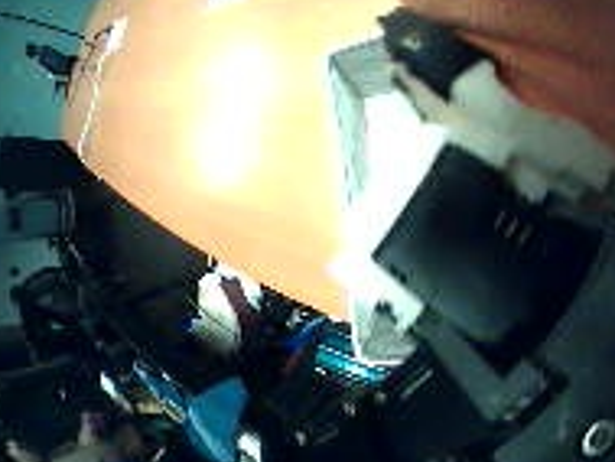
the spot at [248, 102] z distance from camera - 45.7 centimeters
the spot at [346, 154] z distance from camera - 23.5 centimeters
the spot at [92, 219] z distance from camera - 304.9 centimeters
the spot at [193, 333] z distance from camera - 128.0 centimeters
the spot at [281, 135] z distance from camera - 43.5 centimeters
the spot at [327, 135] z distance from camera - 39.7 centimeters
